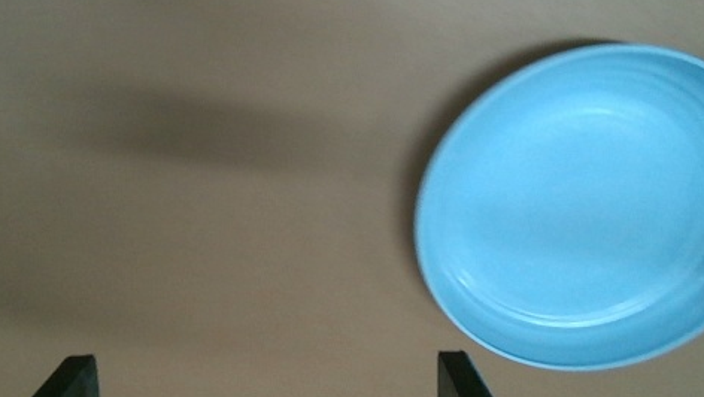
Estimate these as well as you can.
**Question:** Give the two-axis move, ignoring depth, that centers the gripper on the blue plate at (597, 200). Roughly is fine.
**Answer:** Slide 0.18 metres right and 0.01 metres up.

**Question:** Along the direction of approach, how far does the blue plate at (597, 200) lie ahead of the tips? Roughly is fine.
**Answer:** Around 0.17 metres to go.

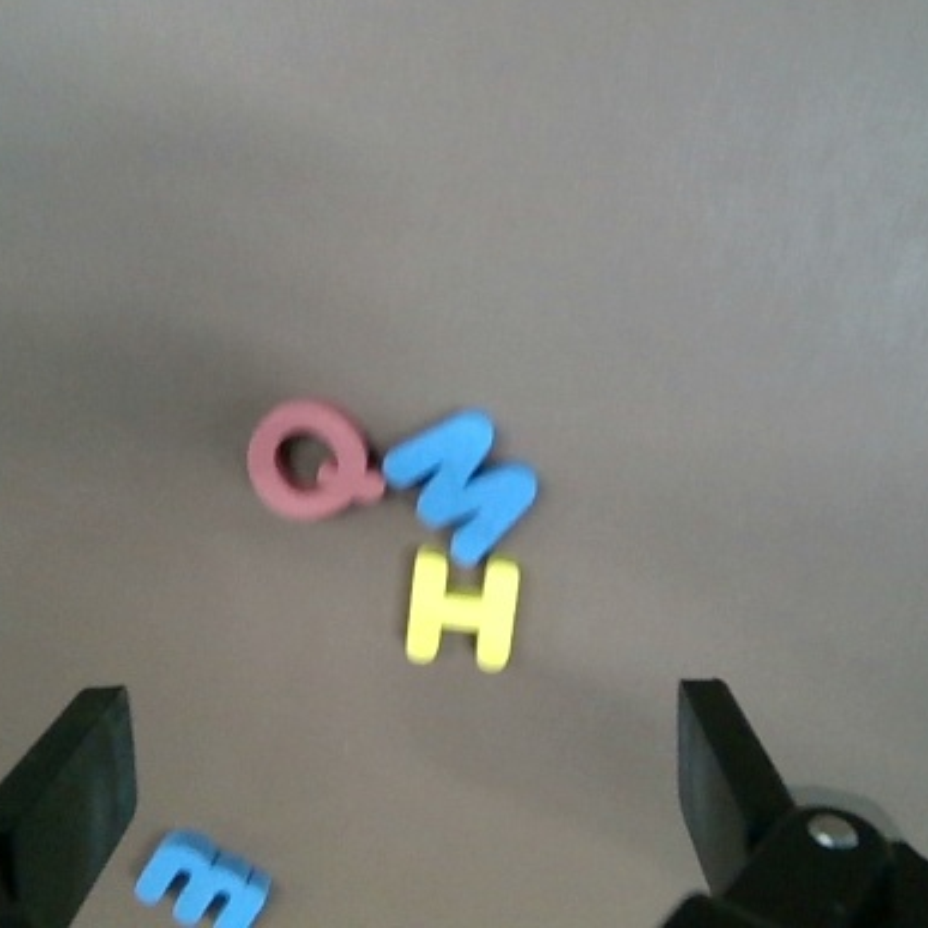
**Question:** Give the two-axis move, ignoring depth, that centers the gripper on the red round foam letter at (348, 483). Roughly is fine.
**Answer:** Slide 0.02 metres left and 0.01 metres up.

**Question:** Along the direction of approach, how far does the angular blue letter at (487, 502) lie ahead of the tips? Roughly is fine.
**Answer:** Around 0.09 metres to go.

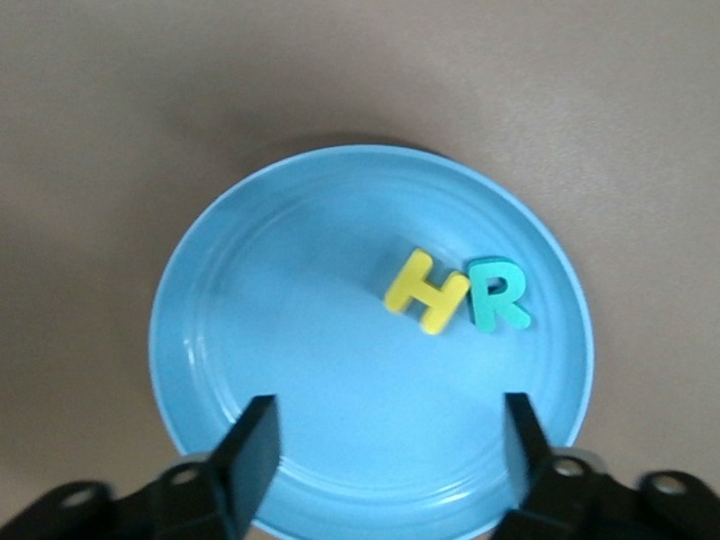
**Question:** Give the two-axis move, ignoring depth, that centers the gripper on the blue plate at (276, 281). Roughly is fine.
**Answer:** Slide 0.06 metres left and 0.02 metres up.

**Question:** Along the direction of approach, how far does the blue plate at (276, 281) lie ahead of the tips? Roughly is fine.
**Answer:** Around 0.08 metres to go.

